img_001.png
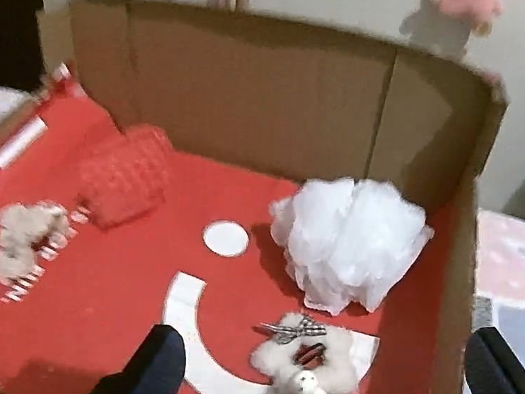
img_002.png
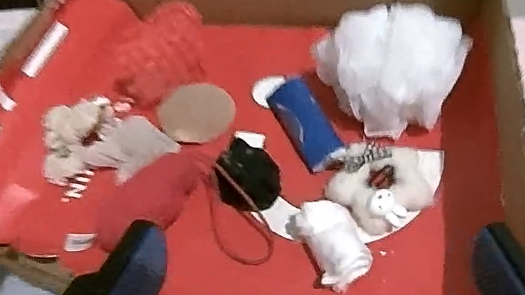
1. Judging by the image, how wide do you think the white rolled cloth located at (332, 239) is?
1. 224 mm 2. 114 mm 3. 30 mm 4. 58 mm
3
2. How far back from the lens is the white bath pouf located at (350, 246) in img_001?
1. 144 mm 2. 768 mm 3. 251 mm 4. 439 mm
3
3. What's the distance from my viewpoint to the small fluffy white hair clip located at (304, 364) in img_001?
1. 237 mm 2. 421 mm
1
